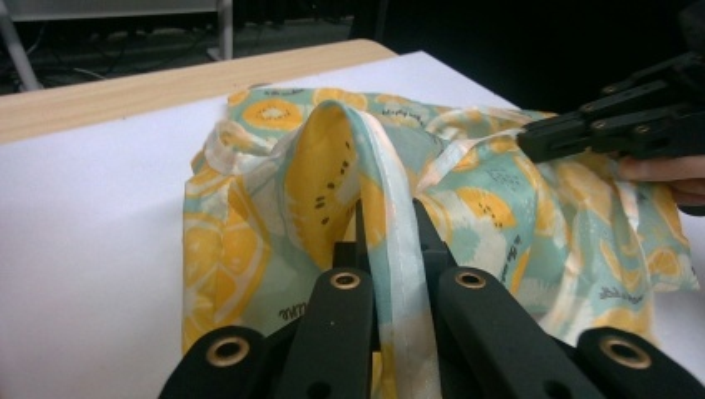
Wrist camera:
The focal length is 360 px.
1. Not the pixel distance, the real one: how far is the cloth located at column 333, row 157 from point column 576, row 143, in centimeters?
19.0
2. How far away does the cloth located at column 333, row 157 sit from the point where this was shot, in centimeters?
12.3
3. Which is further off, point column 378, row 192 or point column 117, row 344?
point column 117, row 344
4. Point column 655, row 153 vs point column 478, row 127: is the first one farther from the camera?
No.
